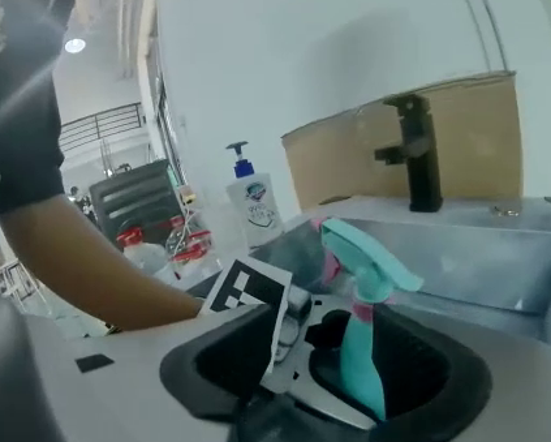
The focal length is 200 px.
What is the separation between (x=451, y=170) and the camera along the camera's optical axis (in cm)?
24.7

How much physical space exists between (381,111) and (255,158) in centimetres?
58.4

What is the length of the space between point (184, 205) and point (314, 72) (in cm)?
107.1

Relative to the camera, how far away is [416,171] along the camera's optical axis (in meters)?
0.233

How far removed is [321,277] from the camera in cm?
41.0

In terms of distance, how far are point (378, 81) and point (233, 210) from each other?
38.7cm

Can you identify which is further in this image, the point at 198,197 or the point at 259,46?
the point at 198,197

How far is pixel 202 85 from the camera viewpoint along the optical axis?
39.99 inches

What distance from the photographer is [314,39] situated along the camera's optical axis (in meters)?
0.386

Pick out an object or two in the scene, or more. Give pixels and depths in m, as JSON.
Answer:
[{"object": "cardboard panel", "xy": [472, 133], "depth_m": 0.198}, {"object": "black faucet", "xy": [410, 151], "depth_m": 0.159}]

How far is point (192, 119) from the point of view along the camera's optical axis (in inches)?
52.90

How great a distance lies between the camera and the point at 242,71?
66.9 centimetres

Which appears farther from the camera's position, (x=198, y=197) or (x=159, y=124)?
(x=159, y=124)

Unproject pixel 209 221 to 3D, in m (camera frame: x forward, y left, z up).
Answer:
(1.042, 0.346, -0.002)

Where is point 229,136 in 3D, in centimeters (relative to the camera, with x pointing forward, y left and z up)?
(94.6, 23.8, 41.2)

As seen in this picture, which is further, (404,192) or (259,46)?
(259,46)

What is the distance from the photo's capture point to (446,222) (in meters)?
0.199

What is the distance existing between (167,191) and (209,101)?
56.0 centimetres
